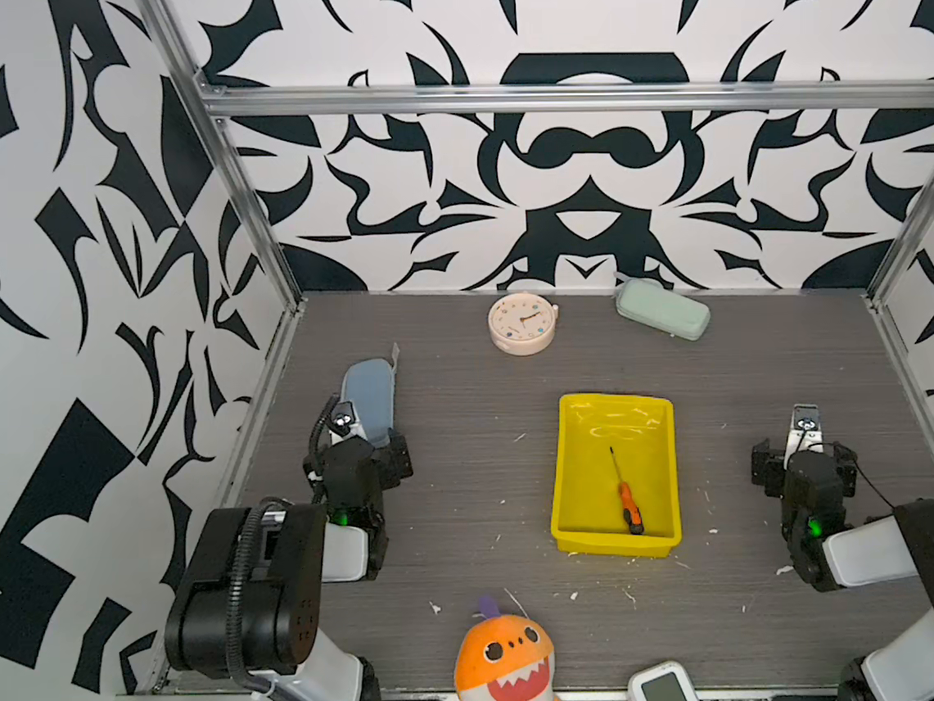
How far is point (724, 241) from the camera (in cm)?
118.9
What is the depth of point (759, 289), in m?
1.276
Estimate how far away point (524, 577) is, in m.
0.881
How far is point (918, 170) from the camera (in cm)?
106.4
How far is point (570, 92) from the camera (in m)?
0.962
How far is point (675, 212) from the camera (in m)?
1.146
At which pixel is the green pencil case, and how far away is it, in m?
(684, 316), 1.167 m
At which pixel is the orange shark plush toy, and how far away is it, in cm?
(504, 669), 72.1 cm
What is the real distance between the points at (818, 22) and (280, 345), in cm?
108.4
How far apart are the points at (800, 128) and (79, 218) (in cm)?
102.8
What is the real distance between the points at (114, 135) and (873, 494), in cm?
108.8
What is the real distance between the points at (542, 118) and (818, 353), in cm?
67.4
